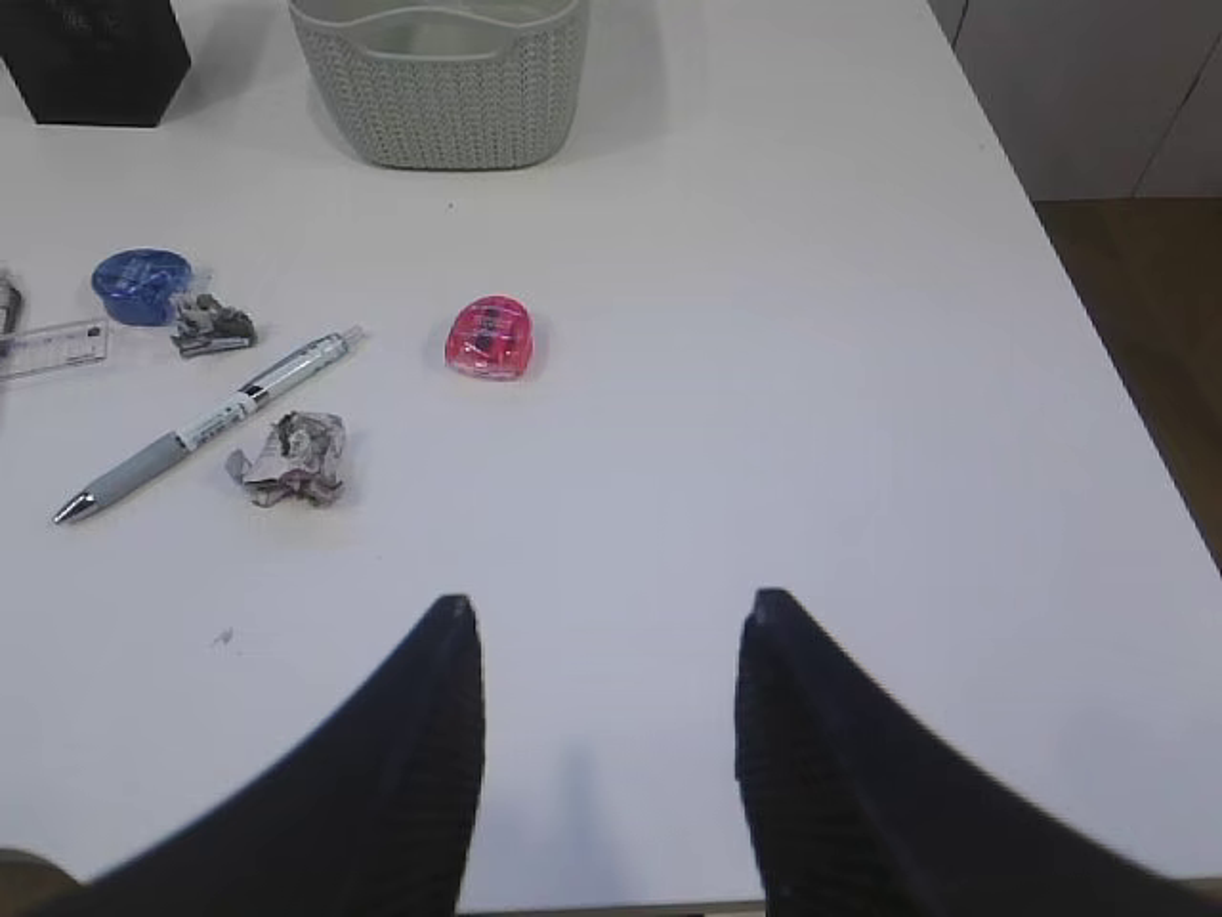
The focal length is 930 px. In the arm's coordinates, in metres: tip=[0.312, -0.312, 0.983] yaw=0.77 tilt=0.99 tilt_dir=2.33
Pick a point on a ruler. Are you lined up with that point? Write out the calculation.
Ruler: pixel (79, 342)
Where the gripper would land if it went straight down: (586, 864)
Gap right in the picture ≈ -0.229 m
Gap up in the picture ≈ 0.223 m
Picture right, in the arm's axes = (cos(yaw), sin(yaw)) = (cos(0.77), sin(0.77)) = (0.718, 0.696)
Picture up, in the arm's axes = (-sin(yaw), cos(yaw)) = (-0.696, 0.718)
Move = gap right × picture right + gap up × picture up = -0.229 × (0.718, 0.696) + 0.223 × (-0.696, 0.718) = (-0.320, 0.001) m
Target = tip + move = (0.312, -0.312) + (-0.320, 0.001) = (-0.008, -0.311) m
Distance to move = √((-0.320)² + 0.001²) = 0.320 m
Lined up (within 0.02 m)? 0.320 ≥ 0.02, so no
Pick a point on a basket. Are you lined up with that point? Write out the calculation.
Basket: pixel (430, 85)
Where the gripper would land if it went straight down: (586, 864)
Gap right in the picture ≈ -0.076 m
Gap up in the picture ≈ 0.357 m
Picture right, in the arm's axes = (cos(yaw), sin(yaw)) = (cos(0.77), sin(0.77)) = (0.718, 0.696)
Picture up, in the arm's axes = (-sin(yaw), cos(yaw)) = (-0.696, 0.718)
Move = gap right × picture right + gap up × picture up = -0.076 × (0.718, 0.696) + 0.357 × (-0.696, 0.718) = (-0.303, 0.203) m
Target = tip + move = (0.312, -0.312) + (-0.303, 0.203) = (0.009, -0.109) m
Distance to move = √((-0.303)² + 0.203²) = 0.365 m
Lined up (within 0.02 m)? 0.365 ≥ 0.02, so no
